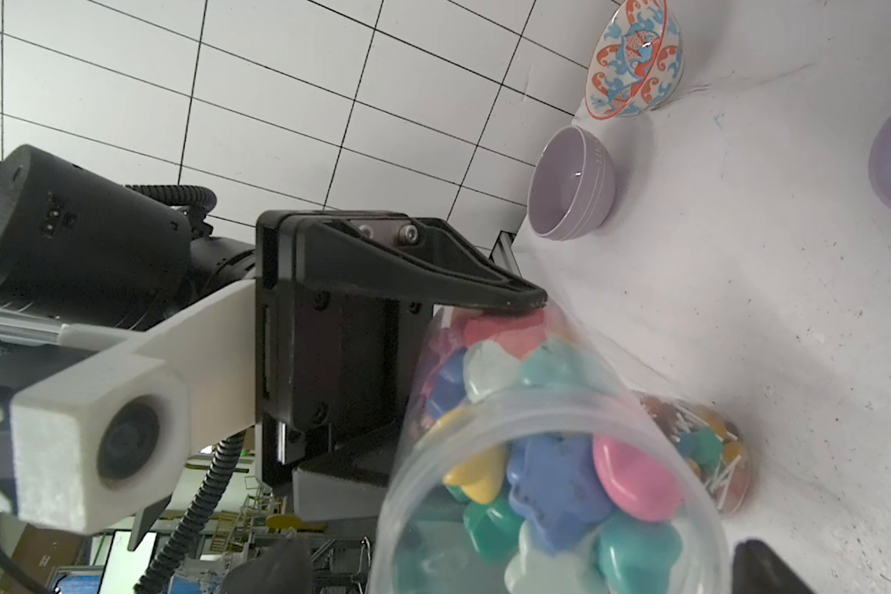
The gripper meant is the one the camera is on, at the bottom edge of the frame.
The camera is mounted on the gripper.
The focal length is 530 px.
[INFO] the patterned bowl at (651, 79) forward distance from tips along the tool axis (m): 0.433
[INFO] the patterned bowl at (651, 79) vertical offset from gripper line, end-effector frame (m; count down as positive): -0.018
